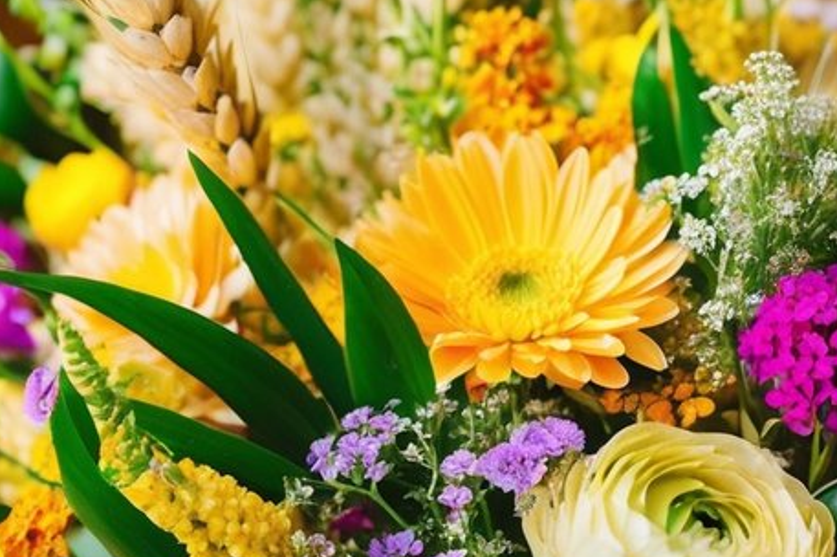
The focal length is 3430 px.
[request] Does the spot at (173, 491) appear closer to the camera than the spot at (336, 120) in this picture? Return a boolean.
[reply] True
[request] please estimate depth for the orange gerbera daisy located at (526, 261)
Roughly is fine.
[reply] 85 cm.
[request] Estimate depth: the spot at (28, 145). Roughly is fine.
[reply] 101 cm.
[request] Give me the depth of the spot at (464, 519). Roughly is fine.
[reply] 84 cm.
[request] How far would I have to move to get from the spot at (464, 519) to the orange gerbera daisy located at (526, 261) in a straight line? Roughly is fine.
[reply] 7 cm.
